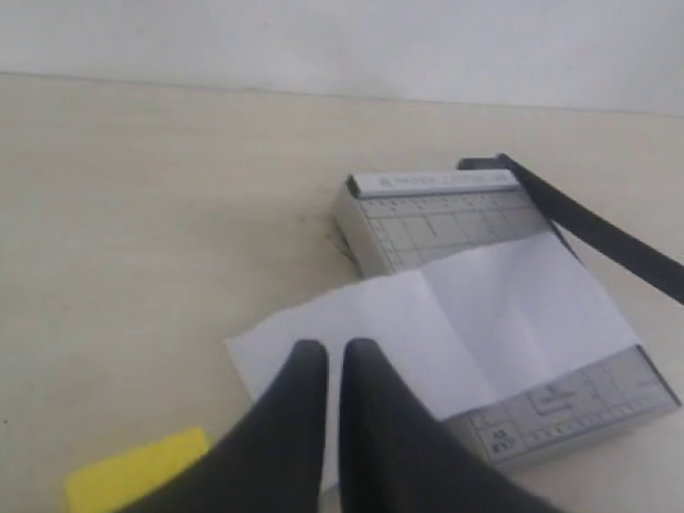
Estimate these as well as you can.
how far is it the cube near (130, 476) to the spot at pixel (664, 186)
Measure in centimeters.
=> Approx. 66.6 cm
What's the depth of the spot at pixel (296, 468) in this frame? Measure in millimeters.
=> Approx. 72 mm
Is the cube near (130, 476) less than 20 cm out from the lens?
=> No
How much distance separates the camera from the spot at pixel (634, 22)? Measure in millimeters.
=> Approx. 652 mm
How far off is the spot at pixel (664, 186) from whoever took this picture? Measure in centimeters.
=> Approx. 71.3 cm
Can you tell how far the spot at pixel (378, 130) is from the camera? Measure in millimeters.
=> Approx. 584 mm
